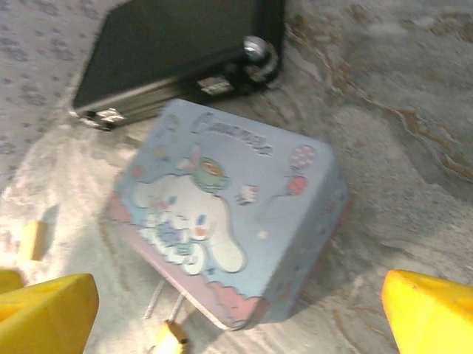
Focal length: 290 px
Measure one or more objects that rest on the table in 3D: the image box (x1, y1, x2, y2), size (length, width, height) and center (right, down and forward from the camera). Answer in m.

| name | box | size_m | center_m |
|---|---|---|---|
| light blue tin box | [108, 100, 347, 330] | [0.167, 0.128, 0.076] | [-0.011, 0.023, 0.245] |

